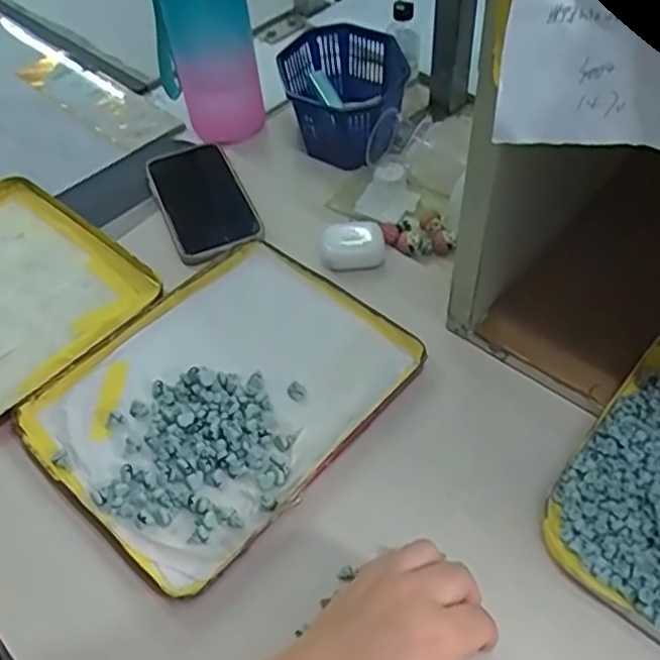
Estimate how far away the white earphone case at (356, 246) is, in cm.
57.5
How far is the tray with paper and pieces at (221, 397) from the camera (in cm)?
49.0
